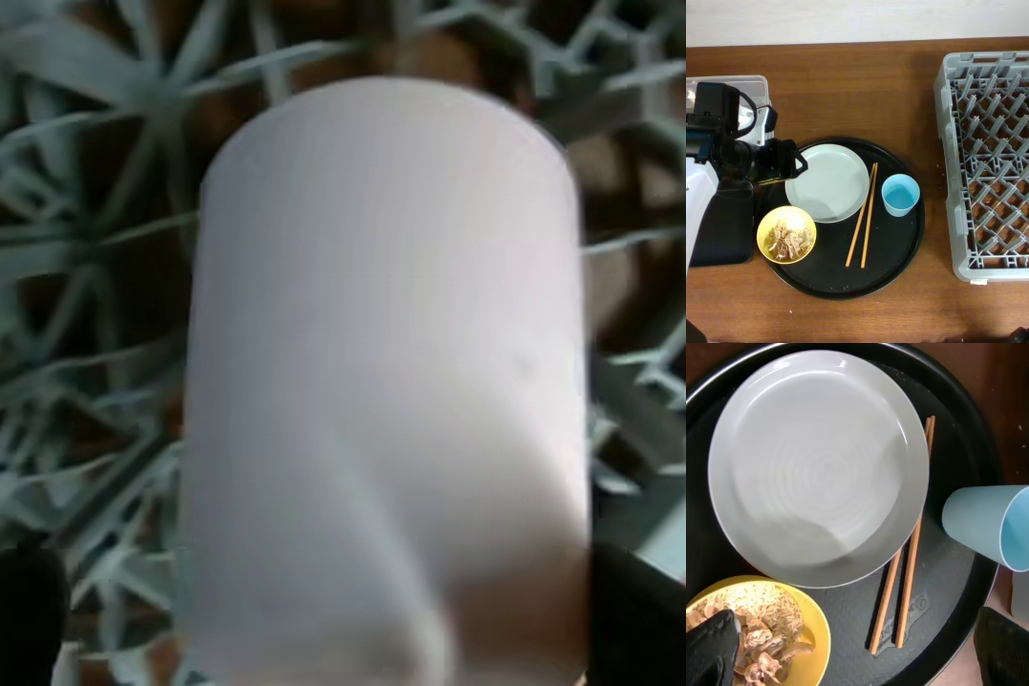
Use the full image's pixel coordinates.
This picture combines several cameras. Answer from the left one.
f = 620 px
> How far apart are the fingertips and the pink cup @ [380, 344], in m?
approx. 0.038 metres
